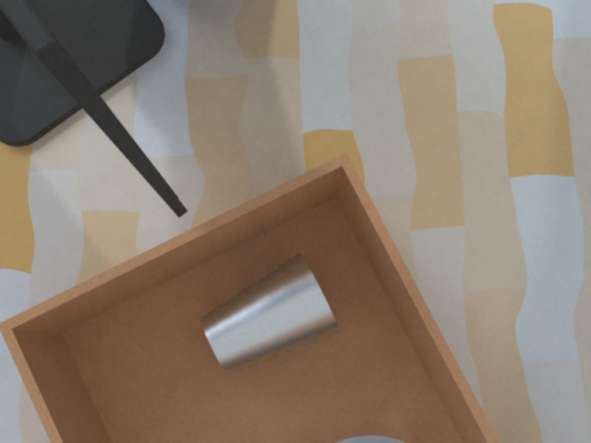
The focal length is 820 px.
how far away is the cup @ (270, 317) from the camera in this shot
(Unit: cm) Digits only.
60

At what distance from the camera does the spot at pixel (130, 113) appear in cm? Digits only.
70

How far does the spot at pixel (415, 72) lie from the point of view of this shot in cm? Digits only.
70

Measure the straight-line distance from the spot at pixel (416, 273) to the cup @ (270, 317). (Unit: cm) Digits only.
14

Distance of the spot at pixel (17, 389) from the lens in cm? Digits only.
66

How far is the spot at pixel (153, 234) from me, looking through this camera in cm? Digits only.
68

